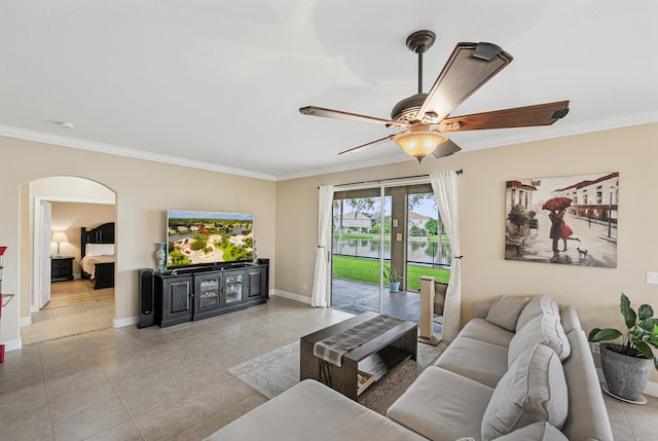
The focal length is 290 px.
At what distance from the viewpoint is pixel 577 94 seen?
2430mm

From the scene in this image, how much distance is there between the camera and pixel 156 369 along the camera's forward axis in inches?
123

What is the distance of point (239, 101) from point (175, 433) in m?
2.80

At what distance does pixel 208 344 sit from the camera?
3.79 meters

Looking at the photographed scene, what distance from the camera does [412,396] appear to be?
6.39ft

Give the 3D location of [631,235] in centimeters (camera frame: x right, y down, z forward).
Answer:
(305, 16, 288)

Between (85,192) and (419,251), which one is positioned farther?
(85,192)

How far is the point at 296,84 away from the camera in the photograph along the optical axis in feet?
7.61

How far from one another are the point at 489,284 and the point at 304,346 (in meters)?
2.53

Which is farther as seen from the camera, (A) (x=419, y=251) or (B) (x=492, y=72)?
(A) (x=419, y=251)

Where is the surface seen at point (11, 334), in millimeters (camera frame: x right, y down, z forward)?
(-3914, 1408, 3527)

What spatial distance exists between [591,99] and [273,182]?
17.8 feet

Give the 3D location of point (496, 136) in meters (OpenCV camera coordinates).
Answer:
(2.09, -1.05, 3.57)

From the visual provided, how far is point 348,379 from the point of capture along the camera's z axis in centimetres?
248

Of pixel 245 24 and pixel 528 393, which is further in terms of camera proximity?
pixel 245 24

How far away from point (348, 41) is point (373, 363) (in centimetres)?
302

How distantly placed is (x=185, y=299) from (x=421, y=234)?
392 centimetres

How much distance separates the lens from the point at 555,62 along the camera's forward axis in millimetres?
1969

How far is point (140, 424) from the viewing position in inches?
89.9

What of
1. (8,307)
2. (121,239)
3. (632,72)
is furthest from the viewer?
(121,239)

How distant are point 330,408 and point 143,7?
8.19 feet

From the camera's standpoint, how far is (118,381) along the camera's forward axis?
2871 millimetres

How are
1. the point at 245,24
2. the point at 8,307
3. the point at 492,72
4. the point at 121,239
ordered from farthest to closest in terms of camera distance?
the point at 121,239, the point at 8,307, the point at 245,24, the point at 492,72
